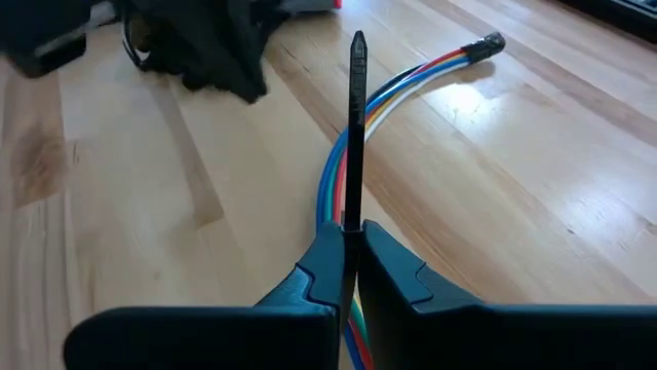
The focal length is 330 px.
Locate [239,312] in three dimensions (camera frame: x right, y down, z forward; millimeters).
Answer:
(-9, 13, 34)

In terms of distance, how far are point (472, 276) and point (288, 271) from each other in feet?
0.338

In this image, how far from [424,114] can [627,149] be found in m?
0.145

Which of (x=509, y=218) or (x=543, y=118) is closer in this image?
(x=509, y=218)

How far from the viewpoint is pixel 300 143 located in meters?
0.251

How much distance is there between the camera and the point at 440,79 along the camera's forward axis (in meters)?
0.290

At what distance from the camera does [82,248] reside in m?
0.207

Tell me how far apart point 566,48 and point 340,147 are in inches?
9.90

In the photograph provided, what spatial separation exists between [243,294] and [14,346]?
0.121m

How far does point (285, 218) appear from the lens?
0.214 m

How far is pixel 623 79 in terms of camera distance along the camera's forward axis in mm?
284

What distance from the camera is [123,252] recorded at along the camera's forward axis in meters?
0.204

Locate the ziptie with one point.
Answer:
[355,134]

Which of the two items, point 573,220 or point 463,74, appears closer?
point 573,220

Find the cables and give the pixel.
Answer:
(395, 98)

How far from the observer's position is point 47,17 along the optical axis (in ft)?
0.518

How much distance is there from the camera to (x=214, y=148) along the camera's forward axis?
0.828ft

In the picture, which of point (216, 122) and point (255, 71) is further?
point (216, 122)

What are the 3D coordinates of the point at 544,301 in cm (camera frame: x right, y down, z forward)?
(11.3, 6.1, 17.3)
